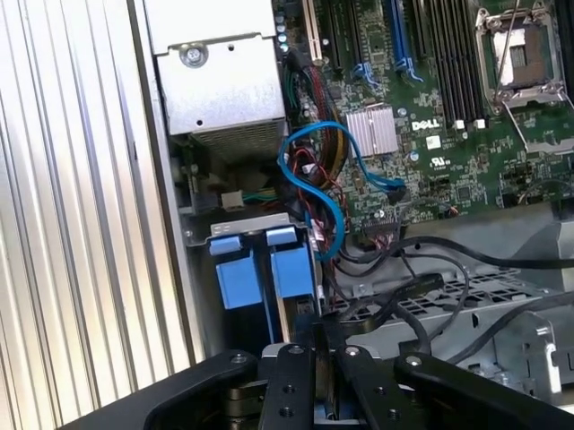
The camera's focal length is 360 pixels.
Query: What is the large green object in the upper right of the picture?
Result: A computer motherboard
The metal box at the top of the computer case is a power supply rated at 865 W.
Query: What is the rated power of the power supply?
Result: The power supply is rated at 865 W.
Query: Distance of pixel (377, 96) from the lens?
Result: 0.335 m.
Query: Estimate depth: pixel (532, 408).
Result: 0.081 m.
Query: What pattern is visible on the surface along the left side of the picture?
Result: The surface has a pattern of long, parallel ridges.
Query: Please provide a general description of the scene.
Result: The photo looks into an open computer case containing a green circuit board, a metal box, blue plastic parts and numerous cables. A ribbed, light-coloured surface lies along the left side. The dark jaws of a gripper extend into view from the bottom edge.
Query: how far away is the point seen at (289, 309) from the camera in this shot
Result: 0.206 m.
